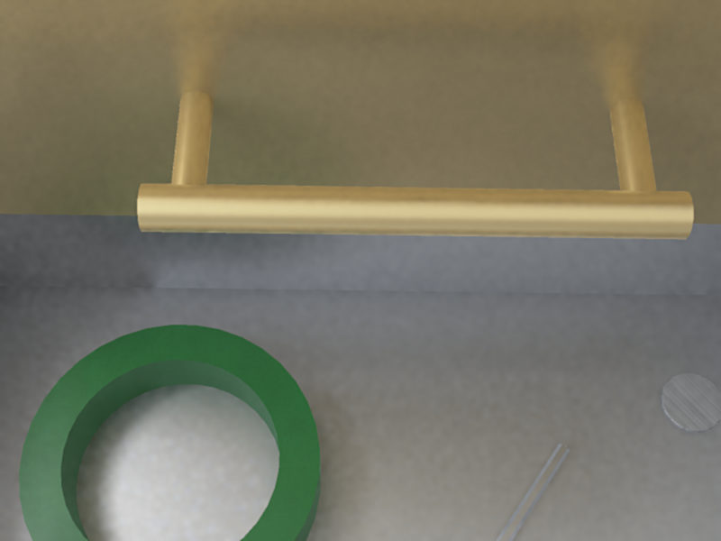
How far does the camera sit from point <224, 359>? (Unit: cm) Just the number.

37.8

Which one is less deep in the scene, point <84, 146> or point <379, 472>?

point <84, 146>

Point <365, 465> or point <630, 101>: which one is nearer the camera?

point <630, 101>

Checking: how far is point <365, 465> from point <84, 146>? (Unit: cm) Just the number.

17.6

i need the depth for point <608, 291>
(Unit: cm) Just the number.

41.9

depth of point <264, 279>
(Unit: cm) Just the number.

41.2

